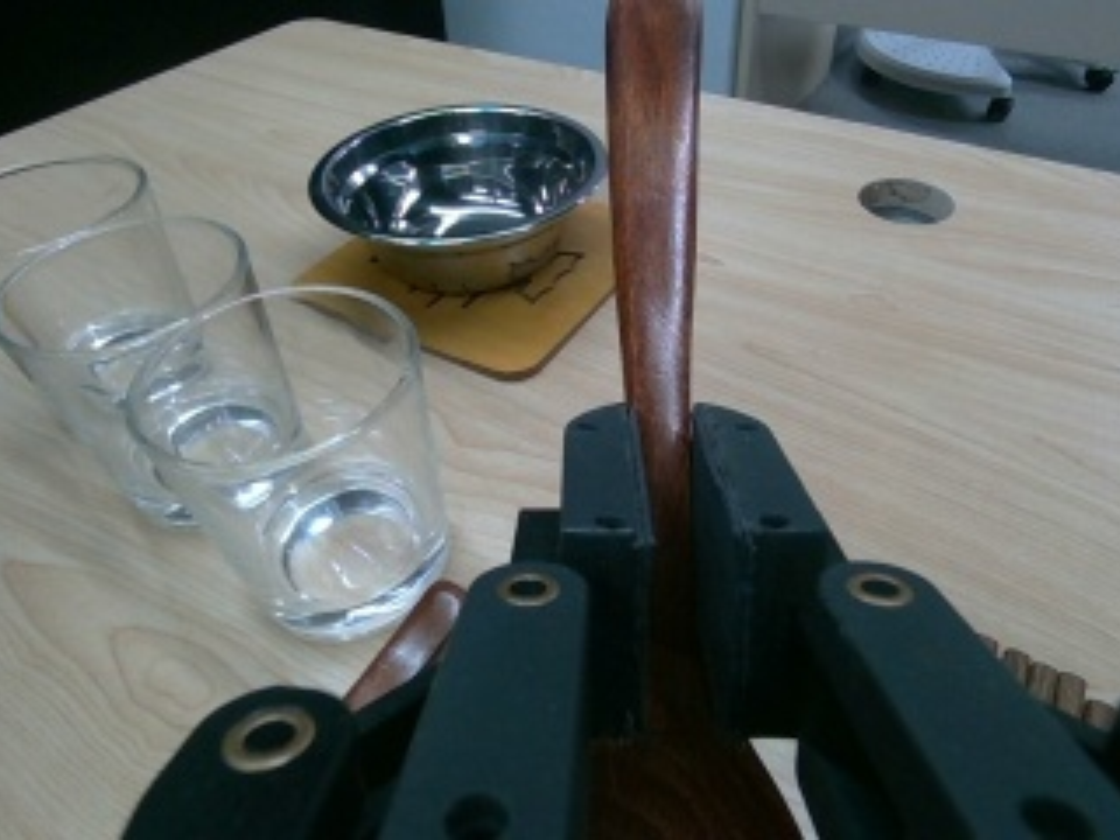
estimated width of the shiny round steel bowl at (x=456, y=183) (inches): 5
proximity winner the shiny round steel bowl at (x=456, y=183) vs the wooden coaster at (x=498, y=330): wooden coaster
